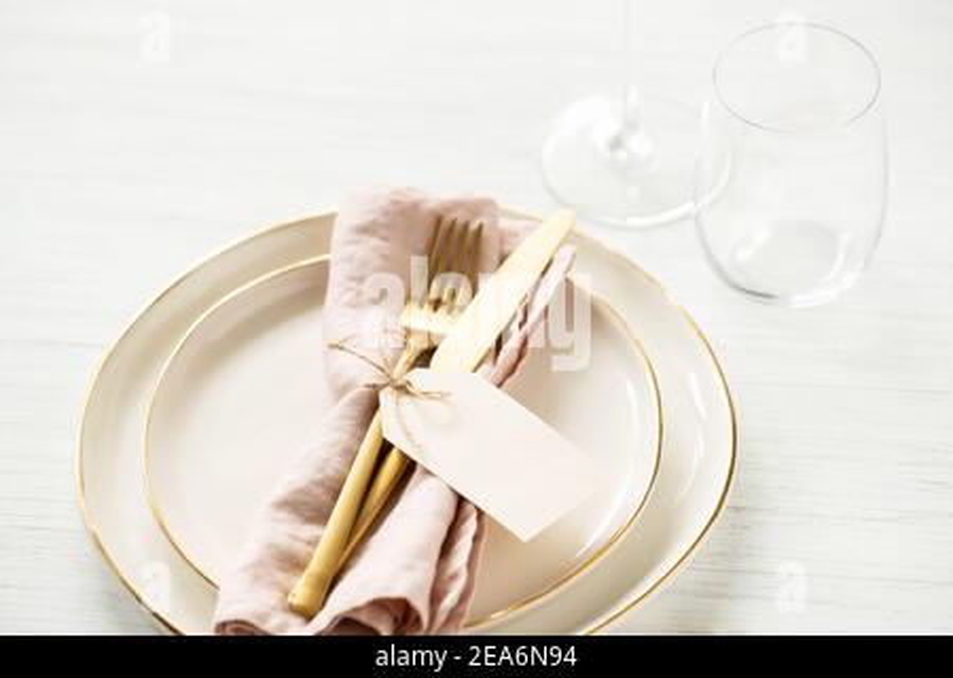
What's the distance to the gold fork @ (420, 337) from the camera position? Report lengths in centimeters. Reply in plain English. That's 77.2 centimeters.
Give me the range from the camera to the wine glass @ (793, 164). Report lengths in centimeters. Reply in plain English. About 79.7 centimeters from the camera.
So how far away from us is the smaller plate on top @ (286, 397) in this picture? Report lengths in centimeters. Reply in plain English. 78.1 centimeters.
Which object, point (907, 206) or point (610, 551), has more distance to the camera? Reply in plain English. Point (907, 206), it's more distant.
